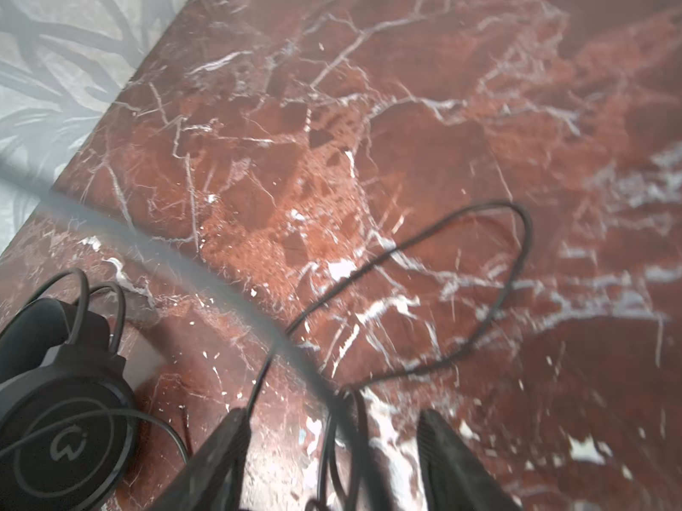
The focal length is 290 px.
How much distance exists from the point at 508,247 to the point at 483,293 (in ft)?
0.10

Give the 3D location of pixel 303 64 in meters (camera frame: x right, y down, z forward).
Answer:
(-0.044, -0.205, 0.329)

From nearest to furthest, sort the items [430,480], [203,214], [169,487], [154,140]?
[169,487], [430,480], [203,214], [154,140]

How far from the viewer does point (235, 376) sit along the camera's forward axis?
0.704 ft

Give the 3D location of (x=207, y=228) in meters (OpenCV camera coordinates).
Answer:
(-0.136, -0.025, 0.286)

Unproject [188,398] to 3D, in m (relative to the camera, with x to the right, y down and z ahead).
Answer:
(-0.121, 0.106, 0.222)

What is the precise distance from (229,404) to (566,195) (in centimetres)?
26.0

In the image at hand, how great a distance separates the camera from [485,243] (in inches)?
7.42

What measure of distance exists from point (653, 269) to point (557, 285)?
0.137 feet

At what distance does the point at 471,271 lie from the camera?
185 millimetres

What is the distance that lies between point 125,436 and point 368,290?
0.21 m

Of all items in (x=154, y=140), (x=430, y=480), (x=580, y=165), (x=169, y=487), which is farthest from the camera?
(x=154, y=140)

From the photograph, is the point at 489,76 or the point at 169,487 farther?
the point at 489,76

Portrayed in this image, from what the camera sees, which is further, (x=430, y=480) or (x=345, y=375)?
(x=345, y=375)

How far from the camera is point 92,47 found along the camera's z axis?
50.3 centimetres

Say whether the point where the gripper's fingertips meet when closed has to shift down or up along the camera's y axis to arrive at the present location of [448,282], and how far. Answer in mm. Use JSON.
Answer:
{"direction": "up", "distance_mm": 35}

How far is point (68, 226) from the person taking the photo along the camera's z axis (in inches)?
15.35

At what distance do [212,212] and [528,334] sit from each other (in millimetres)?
281

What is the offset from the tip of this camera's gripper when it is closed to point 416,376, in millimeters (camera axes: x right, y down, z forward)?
(50, 17, 80)

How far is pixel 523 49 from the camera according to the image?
23.3 cm

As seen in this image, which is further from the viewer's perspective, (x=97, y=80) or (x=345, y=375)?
(x=97, y=80)

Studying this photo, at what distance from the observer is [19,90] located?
45.0 cm

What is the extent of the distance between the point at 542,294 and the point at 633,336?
0.04m

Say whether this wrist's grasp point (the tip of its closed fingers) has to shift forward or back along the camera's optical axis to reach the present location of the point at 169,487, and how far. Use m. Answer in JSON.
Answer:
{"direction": "back", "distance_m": 0.033}

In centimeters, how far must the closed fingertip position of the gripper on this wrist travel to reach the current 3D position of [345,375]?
9.7

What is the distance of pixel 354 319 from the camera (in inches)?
7.85

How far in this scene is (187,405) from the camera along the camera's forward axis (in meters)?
0.22
